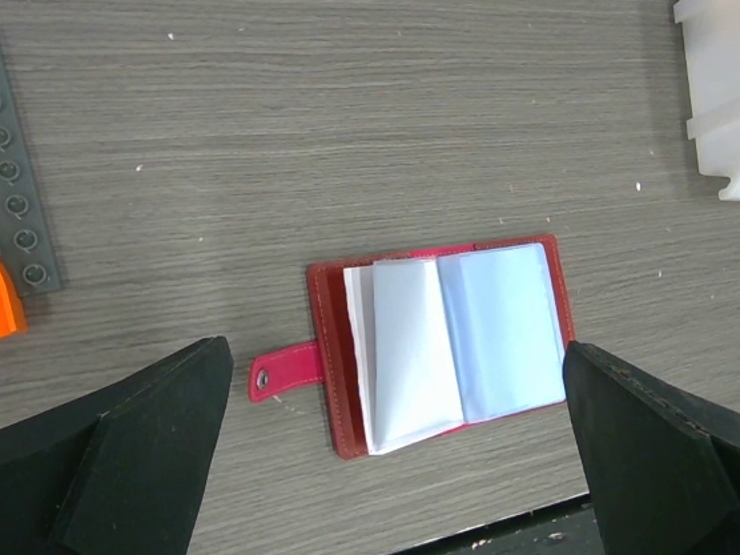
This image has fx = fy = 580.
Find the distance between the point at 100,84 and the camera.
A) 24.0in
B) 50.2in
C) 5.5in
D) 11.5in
D

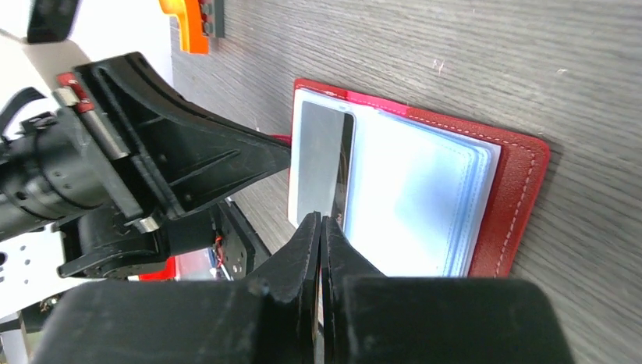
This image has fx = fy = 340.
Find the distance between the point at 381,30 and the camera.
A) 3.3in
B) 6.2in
B

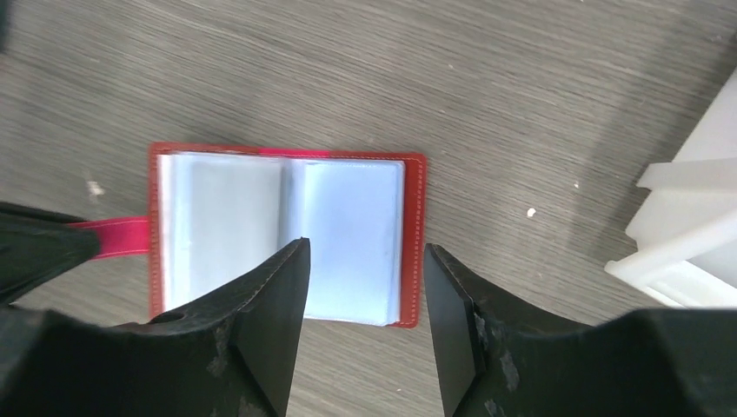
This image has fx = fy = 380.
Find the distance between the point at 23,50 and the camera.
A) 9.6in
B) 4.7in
A

